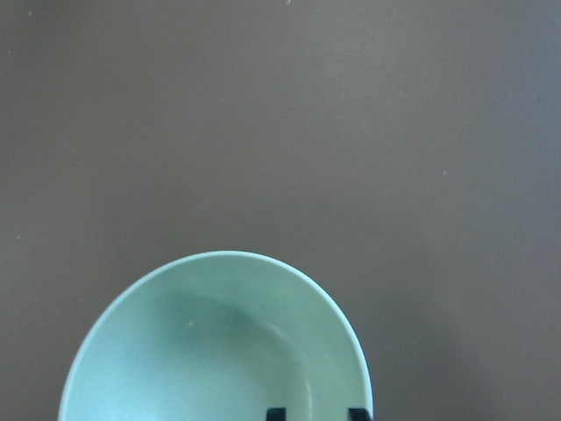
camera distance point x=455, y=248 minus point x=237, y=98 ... -7.4 cm
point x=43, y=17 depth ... 39.2 cm
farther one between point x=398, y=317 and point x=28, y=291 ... point x=28, y=291
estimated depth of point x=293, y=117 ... 28.8 cm
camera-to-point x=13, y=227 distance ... 31.1 cm
